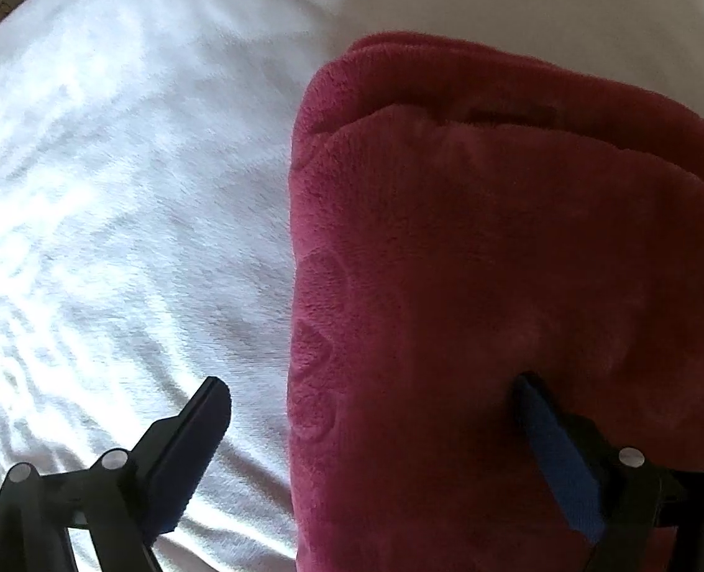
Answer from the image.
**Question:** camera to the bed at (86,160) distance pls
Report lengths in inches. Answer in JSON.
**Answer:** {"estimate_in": 9.7}

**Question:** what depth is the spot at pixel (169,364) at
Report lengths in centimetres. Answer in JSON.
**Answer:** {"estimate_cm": 20.9}

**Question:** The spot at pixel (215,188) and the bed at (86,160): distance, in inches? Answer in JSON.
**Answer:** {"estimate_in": 5.6}

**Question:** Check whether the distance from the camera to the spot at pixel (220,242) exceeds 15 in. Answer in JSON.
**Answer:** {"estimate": false}

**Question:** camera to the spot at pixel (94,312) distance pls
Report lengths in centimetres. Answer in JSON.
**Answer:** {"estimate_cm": 22.6}

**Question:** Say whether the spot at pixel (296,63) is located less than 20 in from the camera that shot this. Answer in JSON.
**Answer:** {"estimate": true}

